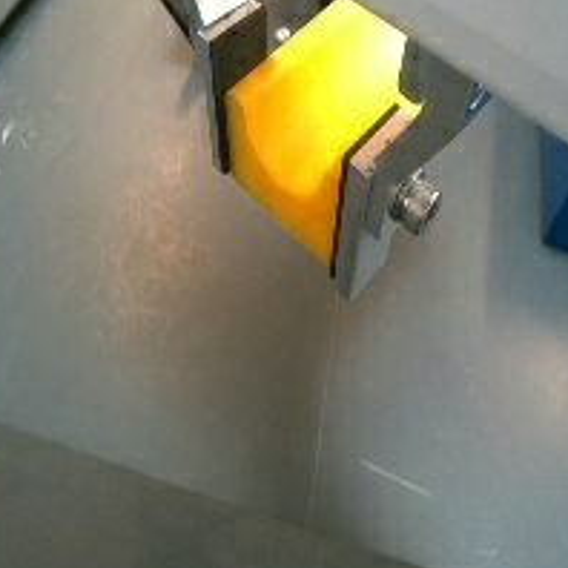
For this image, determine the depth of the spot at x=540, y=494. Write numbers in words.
seven inches
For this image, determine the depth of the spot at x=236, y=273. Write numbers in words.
nine inches
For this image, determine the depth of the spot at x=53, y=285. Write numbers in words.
nine inches
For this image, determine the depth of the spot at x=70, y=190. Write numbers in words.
ten inches
